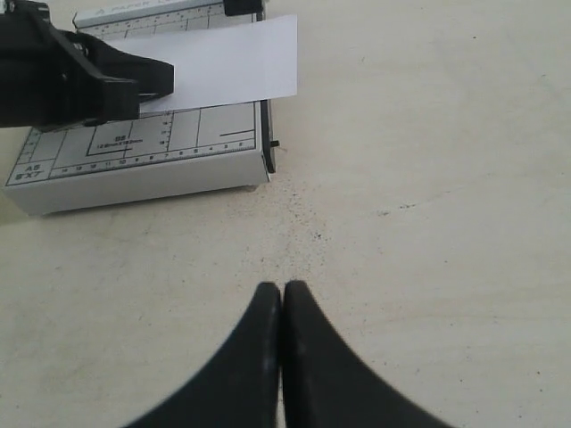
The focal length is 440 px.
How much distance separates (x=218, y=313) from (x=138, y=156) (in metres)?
0.117

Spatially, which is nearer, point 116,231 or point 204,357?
point 204,357

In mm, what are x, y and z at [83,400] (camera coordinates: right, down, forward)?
(-105, 107, 232)

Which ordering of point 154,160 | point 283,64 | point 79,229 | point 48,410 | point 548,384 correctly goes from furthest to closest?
point 283,64 > point 79,229 > point 154,160 > point 48,410 > point 548,384

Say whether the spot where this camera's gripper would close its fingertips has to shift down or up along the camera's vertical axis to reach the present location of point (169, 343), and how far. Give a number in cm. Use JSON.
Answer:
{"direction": "down", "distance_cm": 5.0}

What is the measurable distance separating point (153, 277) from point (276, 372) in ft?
0.688

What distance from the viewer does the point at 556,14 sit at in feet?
1.237

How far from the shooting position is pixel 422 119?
0.324m

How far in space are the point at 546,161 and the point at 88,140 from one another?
1.002ft

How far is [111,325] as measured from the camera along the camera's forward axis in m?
0.258

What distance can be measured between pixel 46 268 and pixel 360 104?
0.252 metres

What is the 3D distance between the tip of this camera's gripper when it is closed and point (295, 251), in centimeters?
14.9

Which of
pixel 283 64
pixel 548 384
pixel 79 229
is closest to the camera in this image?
pixel 548 384

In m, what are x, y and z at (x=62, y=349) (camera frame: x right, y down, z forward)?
(-0.126, 0.088, 0.252)

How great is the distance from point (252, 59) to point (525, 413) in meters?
0.283

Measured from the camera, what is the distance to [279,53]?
345mm

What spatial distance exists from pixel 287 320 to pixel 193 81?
0.277m

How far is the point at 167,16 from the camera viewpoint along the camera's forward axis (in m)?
0.412

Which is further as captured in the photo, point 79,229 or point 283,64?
point 283,64

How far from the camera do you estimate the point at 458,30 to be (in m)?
0.385

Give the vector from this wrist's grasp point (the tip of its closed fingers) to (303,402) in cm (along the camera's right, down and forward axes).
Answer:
(0.3, -0.1, -5.4)

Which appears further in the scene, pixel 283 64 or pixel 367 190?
pixel 283 64

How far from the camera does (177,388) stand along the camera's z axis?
229mm

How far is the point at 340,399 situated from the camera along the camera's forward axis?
0.218 ft

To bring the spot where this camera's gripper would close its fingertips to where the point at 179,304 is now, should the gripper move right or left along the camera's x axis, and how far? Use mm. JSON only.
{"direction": "left", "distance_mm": 61}

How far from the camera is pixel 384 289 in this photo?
0.803 ft

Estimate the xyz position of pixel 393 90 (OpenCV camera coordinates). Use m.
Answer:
(0.086, -0.083, 0.349)
